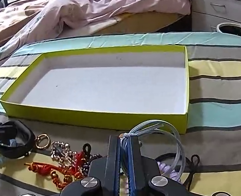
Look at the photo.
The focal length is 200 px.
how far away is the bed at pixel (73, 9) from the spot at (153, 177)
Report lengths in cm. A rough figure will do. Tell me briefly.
About 88 cm, straight-line.

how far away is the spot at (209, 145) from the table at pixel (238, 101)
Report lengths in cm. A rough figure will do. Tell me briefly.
About 9 cm, straight-line.

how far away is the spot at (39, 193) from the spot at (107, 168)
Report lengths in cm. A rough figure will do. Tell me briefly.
About 15 cm, straight-line.

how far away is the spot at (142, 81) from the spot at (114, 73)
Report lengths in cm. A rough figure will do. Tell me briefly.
About 5 cm, straight-line.

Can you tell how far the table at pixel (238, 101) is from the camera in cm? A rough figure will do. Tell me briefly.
Looks like 24 cm.

